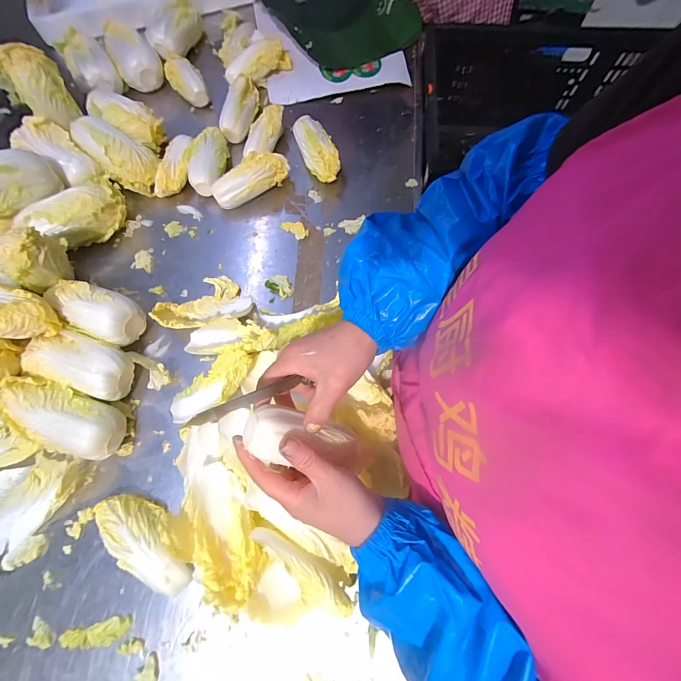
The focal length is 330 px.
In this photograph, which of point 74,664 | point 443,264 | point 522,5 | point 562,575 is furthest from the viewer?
point 522,5

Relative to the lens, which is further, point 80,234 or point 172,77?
point 172,77

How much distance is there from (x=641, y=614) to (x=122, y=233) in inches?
27.59

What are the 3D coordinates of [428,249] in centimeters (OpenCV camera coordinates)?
(7.8, -8.1, 29.6)

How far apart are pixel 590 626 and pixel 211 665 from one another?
431 millimetres

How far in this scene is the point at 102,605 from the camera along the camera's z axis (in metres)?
0.401

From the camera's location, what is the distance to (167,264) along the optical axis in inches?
21.35

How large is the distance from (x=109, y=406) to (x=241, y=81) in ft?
1.910

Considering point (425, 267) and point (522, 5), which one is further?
point (522, 5)

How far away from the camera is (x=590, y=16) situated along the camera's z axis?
108.1 cm

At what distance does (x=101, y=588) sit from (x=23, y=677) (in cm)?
10.9

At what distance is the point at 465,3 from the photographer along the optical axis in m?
0.680

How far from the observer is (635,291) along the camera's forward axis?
127 mm

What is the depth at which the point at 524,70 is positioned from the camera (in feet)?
2.401

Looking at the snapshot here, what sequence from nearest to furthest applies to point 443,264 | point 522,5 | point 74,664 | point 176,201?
point 443,264 < point 74,664 < point 176,201 < point 522,5

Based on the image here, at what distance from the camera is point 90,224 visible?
51.3cm

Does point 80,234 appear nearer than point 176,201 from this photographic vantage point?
Yes

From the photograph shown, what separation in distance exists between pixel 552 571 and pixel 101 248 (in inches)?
27.46

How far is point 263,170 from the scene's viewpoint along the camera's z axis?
0.551m

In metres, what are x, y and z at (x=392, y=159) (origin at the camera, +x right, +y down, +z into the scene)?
(0.095, -0.334, 0.611)

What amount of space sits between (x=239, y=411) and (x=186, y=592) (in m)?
0.226

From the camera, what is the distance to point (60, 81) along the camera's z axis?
513mm

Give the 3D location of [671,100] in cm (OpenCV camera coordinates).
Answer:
(15.2, -11.0, 15.3)
